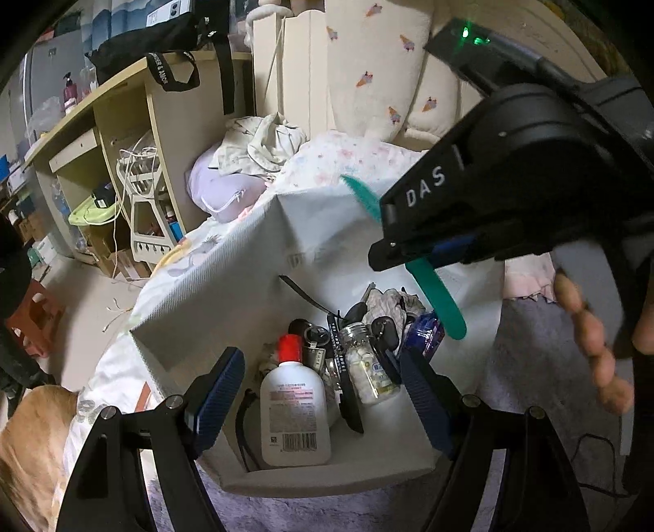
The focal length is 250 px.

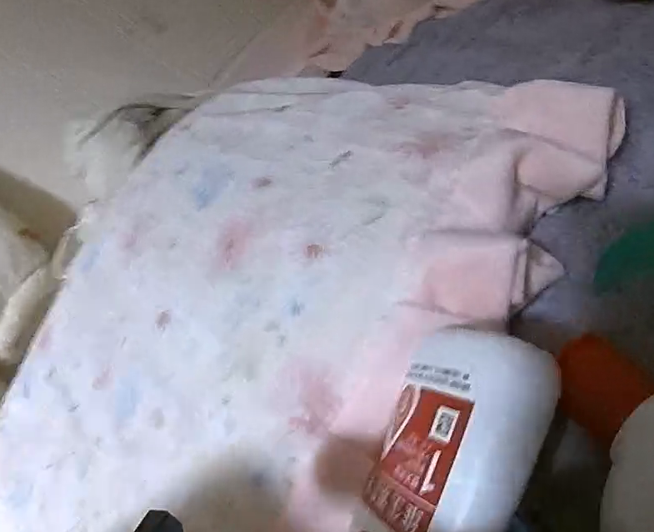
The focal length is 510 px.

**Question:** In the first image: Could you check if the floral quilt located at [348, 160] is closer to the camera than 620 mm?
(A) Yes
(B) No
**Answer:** A

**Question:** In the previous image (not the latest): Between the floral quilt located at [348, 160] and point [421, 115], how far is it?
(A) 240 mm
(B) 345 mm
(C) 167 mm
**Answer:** A

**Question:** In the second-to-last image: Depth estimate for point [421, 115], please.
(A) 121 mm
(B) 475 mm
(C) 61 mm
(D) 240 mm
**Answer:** B

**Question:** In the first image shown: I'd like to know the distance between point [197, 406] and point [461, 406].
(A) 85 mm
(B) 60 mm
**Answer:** A

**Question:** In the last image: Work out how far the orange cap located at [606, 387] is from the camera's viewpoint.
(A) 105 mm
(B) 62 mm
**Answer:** A

